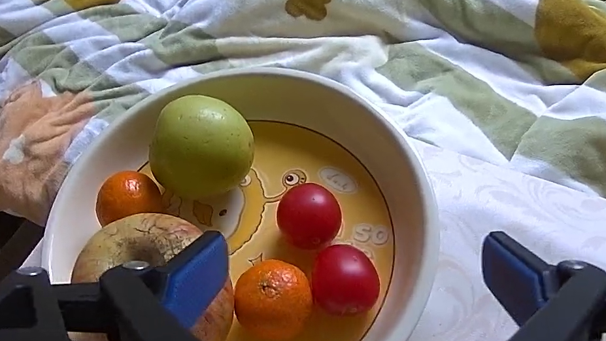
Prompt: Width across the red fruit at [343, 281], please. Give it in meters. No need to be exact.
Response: Looks like 0.03 m.

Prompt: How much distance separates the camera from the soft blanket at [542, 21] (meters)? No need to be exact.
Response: 0.55 m.

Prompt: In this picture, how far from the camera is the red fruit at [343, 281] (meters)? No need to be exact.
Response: 0.20 m or so.

